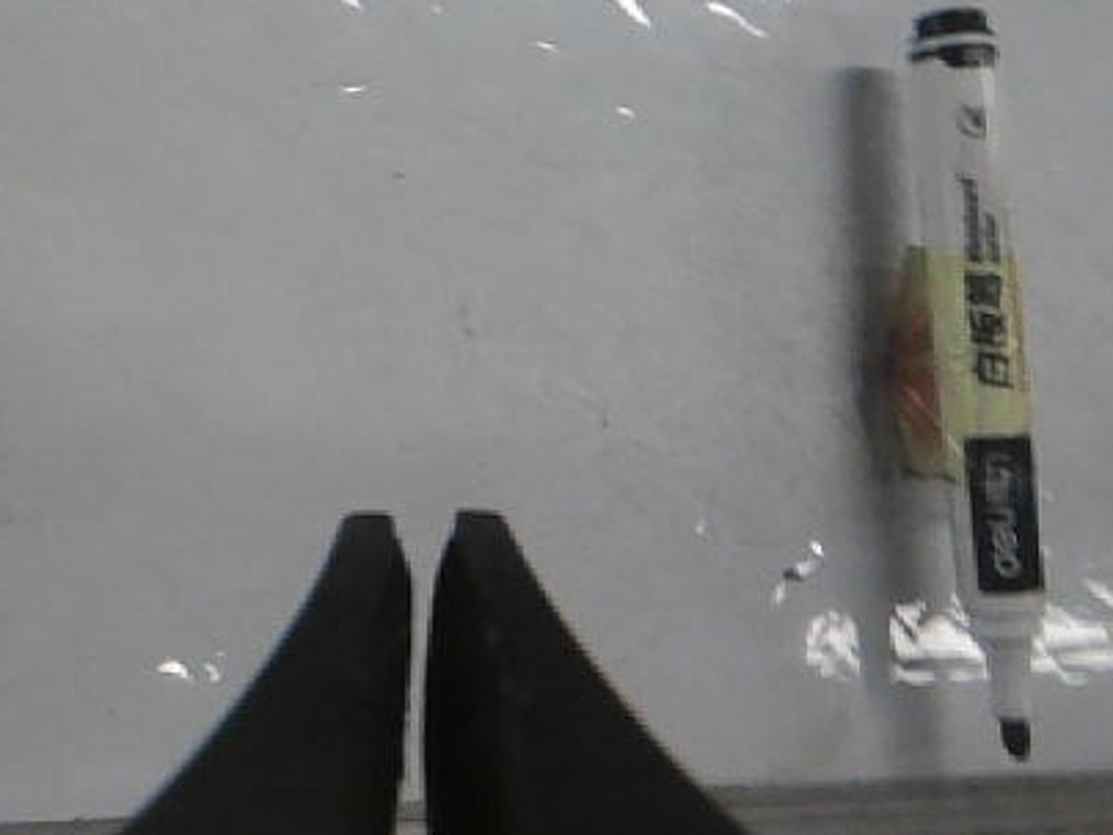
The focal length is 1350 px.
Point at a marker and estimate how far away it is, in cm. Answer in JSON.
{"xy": [973, 343], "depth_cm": 24.5}
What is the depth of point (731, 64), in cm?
26.7
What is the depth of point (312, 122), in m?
0.244
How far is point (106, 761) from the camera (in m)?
0.219
